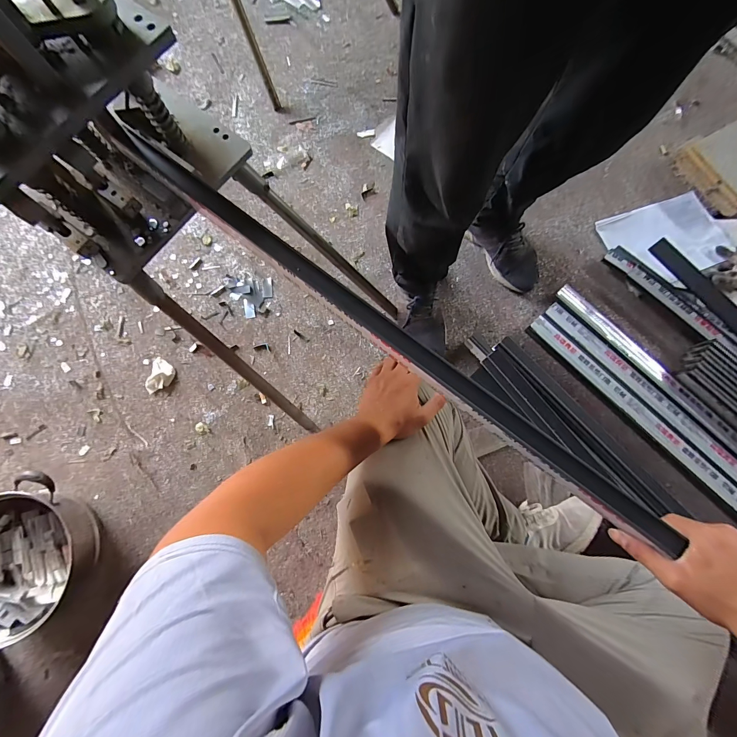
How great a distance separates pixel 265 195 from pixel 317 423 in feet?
1.580

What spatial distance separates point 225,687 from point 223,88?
4.399 ft

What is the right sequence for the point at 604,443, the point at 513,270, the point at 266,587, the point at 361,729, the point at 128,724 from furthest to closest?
the point at 513,270 → the point at 604,443 → the point at 266,587 → the point at 361,729 → the point at 128,724

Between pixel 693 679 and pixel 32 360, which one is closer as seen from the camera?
pixel 693 679

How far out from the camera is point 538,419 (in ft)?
2.407

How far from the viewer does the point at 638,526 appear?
373 mm

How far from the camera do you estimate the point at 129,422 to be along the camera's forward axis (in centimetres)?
80.0

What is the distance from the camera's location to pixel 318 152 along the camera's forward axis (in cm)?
95.8

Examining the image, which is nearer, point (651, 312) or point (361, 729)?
point (361, 729)

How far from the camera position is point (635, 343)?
0.822 metres

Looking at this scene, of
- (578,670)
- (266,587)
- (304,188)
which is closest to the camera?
(266,587)

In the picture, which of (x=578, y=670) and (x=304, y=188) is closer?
(x=578, y=670)

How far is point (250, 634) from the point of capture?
0.207 metres

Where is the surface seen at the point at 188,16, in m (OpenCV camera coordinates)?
(-0.559, -1.096, 1.067)

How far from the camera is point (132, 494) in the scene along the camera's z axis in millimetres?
771

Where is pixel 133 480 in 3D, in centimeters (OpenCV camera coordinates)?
(-53.3, 25.4, 77.8)

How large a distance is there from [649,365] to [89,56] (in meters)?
1.114

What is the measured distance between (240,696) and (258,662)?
0.078 ft

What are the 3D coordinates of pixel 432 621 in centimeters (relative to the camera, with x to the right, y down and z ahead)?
(6.5, 25.5, 34.6)

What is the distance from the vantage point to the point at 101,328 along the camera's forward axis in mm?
849

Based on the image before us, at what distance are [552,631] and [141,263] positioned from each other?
2.510 feet

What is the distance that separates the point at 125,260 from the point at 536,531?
0.861 meters

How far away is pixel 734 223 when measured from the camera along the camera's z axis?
893mm
